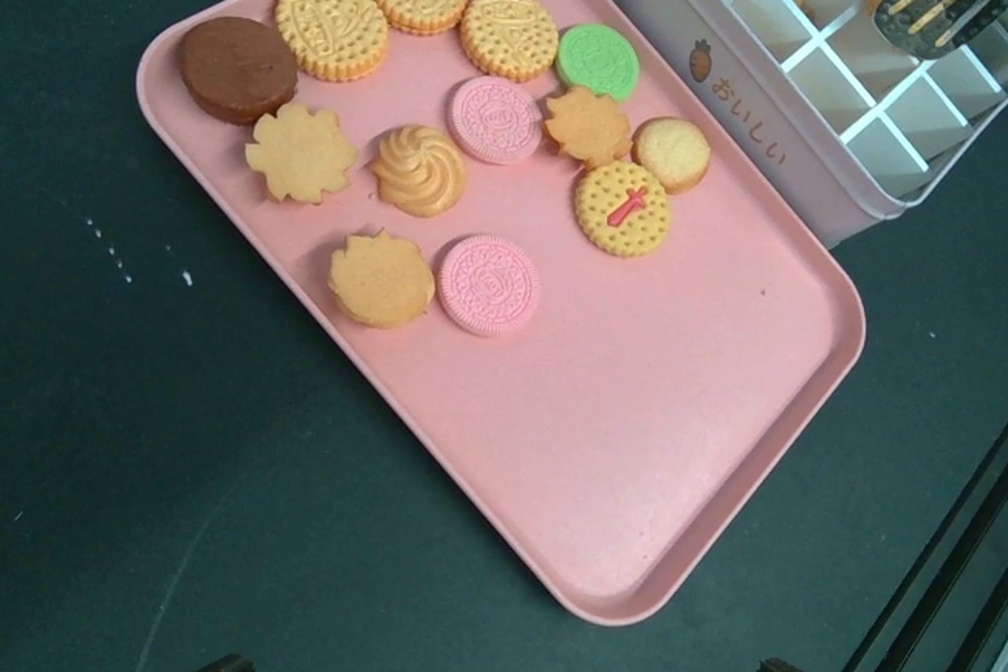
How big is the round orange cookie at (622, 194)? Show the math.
Physical size ≈ 4.7 cm
Edges: (622, 161), (622, 256)
Apparent size = 256 − 161 = 95 px
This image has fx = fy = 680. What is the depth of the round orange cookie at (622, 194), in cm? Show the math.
Distance from the camera = focal length × physical size / apparent size = 680 × 4.7 / 95 = 33.6 cm
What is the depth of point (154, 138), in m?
0.269
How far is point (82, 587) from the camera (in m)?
0.224
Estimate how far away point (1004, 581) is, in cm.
33.7
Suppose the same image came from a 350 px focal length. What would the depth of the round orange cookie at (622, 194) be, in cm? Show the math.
Distance from the camera = focal length × physical size / apparent size = 350 × 4.7 / 95 = 17.3 cm
